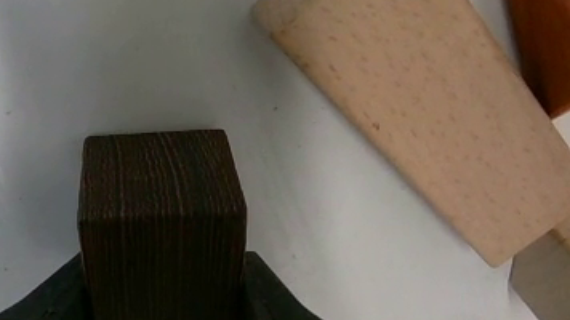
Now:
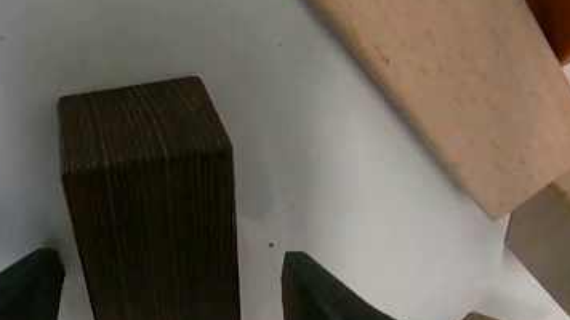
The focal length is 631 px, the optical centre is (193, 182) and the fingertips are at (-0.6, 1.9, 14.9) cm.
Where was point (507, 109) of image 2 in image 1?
[500, 165]
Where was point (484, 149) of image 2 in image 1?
[479, 203]
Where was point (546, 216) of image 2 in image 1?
[547, 261]
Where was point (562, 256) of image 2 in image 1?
[563, 302]
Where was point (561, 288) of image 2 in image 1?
out of view
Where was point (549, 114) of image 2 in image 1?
[543, 167]
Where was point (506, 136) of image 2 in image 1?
[501, 190]
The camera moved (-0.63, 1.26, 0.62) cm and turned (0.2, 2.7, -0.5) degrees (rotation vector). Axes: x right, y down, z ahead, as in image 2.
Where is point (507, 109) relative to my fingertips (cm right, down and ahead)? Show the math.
Same point in image 1: (500, 165)
Lens distortion: small
Without the rotation = (500, 165) rotated by (-0.2, -2.7, 0.5) degrees = (464, 170)
Parallax in y = 170 − 109 = 61 px
Pixels from centre = 170 − 182 = -12 px
Depth = (focal length × move down − pixels from centre × move ahead) ÷ parallax = (631 × 1.26 − (-12) × 0.62) ÷ 61 = (795.06 − (-7.44)) ÷ 61 = 802.5 ÷ 61 = 13.2 cm
Right of the camera = (x − centre x) × depth ÷ focal length = (507 − 193) × 13.2 ÷ 631 = 6.6 cm
Down from the camera = (y − centre y) × depth ÷ focal length = (109 − 182) × 13.2 ÷ 631 = -1.5 cm
From the fingertips = (right, down, depth) − fingertips = (6.6, -1.5, 13.2) − (-0.6, 1.9, 14.9) = (7.2, -3.4, -1.7) cm
Between the fingers? no
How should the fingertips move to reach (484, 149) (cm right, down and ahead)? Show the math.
Same point in image 1: (479, 203)
Lens distortion: small
Without the rotation = (479, 203) rotated by (-0.2, -2.7, 0.5) degrees = (444, 207)
Parallax in y = 207 − 149 = 58 px
Pixels from centre = 207 − 182 = 25 px
Depth = (focal length × move down − pixels from centre × move ahead) ÷ parallax = (631 × 1.26 − 25 × 0.62) ÷ 58 = (795.06 − 15.5) ÷ 58 = 779.56 ÷ 58 = 13.4 cm
Right of the camera = (x − centre x) × depth ÷ focal length = (484 − 193) × 13.4 ÷ 631 = 6.2 cm
Down from the camera = (y − centre y) × depth ÷ focal length = (149 − 182) × 13.4 ÷ 631 = -0.7 cm
From the fingertips = (right, down, depth) − fingertips = (6.2, -0.7, 13.4) − (-0.6, 1.9, 14.9) = (6.8, -2.6, -1.5) cm
Between the fingers? no
